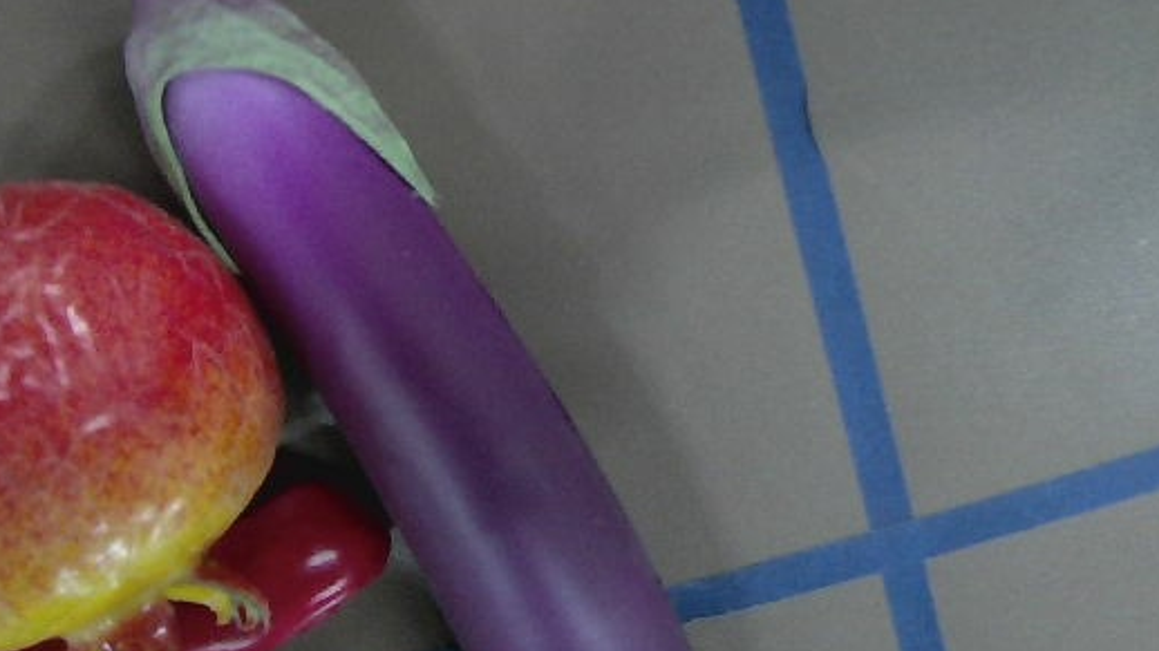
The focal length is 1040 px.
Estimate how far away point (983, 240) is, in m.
0.221
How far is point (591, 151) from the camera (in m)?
0.214
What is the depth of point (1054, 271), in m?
0.223
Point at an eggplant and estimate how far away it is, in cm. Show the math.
Position in the image: (410, 374)
Edge pixels: (300, 357), (465, 256)
Size in the image = √((465 - 300)² + (357 - 256)²) = 193 px
Real size ≈ 3.4 cm
Depth = focal length × real size / size in the image = 1040 × 3.4 / 193 = 18.3 cm
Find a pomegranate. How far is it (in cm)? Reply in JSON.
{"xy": [72, 419], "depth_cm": 14.6}
